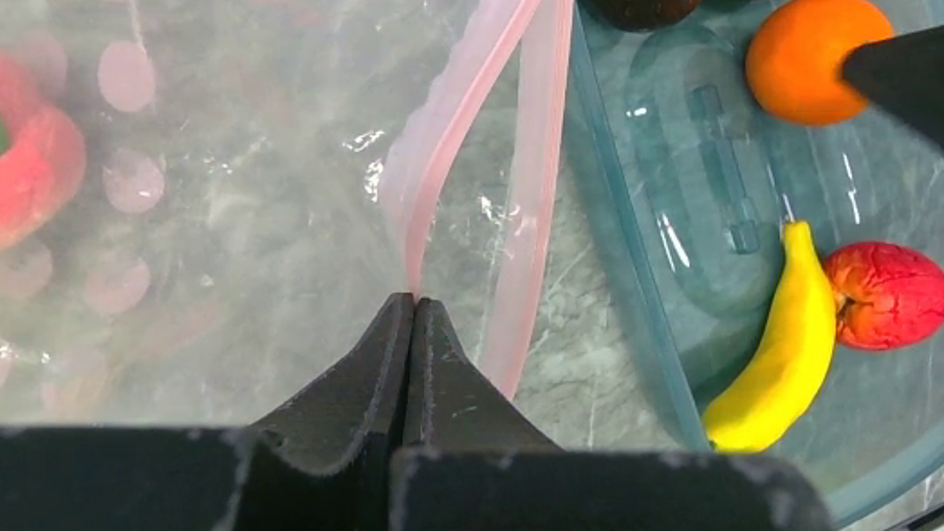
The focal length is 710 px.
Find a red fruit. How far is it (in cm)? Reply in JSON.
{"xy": [892, 291], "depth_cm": 40.1}
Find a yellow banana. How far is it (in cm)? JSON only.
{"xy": [768, 398], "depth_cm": 37.3}
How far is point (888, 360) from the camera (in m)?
0.481
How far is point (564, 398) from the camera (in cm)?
38.5
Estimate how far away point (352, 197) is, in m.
0.345
